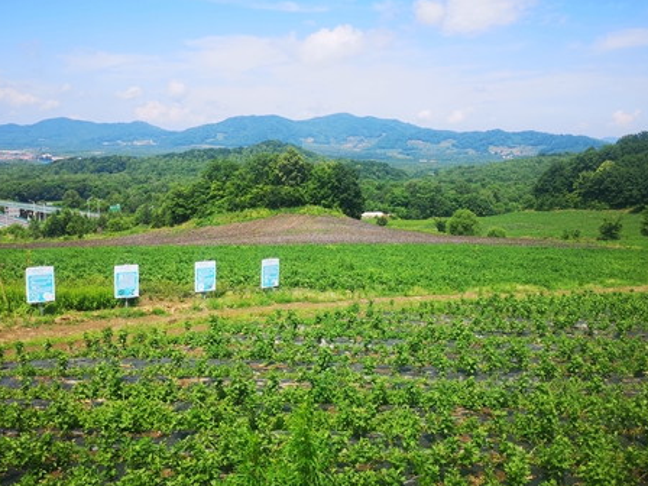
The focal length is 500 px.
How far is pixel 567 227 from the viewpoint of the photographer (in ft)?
210

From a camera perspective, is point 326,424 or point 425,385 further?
point 425,385

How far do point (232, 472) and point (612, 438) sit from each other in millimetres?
5836

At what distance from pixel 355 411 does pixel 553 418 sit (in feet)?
10.8

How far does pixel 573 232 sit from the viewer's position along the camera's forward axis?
47.7 m

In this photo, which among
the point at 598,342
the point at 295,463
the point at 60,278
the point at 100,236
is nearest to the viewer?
the point at 295,463

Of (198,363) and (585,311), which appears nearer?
(198,363)

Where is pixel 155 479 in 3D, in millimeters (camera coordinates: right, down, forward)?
(-2125, 2984, 6292)

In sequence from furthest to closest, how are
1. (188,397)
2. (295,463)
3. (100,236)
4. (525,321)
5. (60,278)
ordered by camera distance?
(100,236), (60,278), (525,321), (188,397), (295,463)

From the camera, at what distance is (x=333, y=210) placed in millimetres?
58233

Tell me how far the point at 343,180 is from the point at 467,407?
54.9 meters

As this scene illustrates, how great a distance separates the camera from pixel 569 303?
778 inches

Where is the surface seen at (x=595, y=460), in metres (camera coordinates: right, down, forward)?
(3.64, 2.92, 6.64)

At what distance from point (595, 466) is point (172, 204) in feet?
193

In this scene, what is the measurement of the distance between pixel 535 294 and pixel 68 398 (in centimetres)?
1915

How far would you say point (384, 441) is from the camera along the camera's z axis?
7.82 m

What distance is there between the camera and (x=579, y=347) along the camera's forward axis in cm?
1424

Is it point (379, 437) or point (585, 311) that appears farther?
point (585, 311)

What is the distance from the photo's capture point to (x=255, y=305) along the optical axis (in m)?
19.3

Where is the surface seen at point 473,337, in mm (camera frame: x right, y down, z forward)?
(4359, 2762, 14439)

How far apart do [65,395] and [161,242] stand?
105ft

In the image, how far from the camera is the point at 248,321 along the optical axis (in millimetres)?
16436

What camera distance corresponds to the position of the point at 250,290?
844 inches
